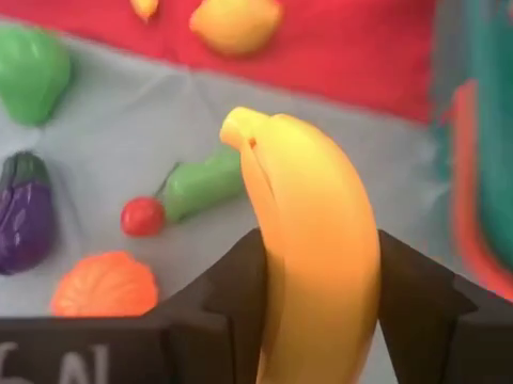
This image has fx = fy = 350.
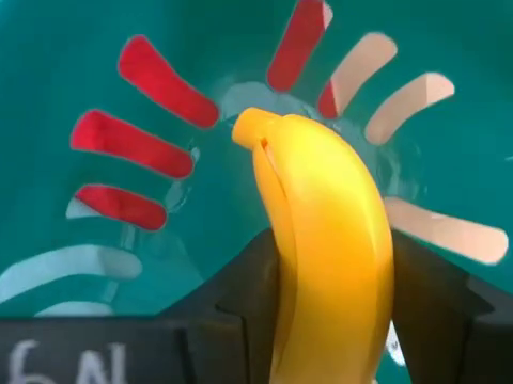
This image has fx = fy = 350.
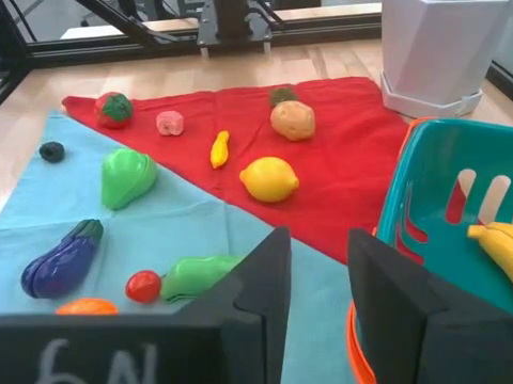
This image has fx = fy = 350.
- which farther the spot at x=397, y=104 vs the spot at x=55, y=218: the spot at x=397, y=104
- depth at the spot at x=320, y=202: 33 cm
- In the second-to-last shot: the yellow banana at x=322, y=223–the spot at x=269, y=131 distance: 3 cm
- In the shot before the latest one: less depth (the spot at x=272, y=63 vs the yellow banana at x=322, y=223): the yellow banana at x=322, y=223
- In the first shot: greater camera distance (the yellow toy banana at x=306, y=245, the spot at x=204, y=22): the spot at x=204, y=22
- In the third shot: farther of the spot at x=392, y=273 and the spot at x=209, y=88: the spot at x=209, y=88
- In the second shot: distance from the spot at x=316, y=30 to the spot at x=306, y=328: 11 cm
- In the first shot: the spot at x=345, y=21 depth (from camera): 24 cm
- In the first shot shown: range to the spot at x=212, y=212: 22 cm
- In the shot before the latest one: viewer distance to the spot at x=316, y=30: 13 cm
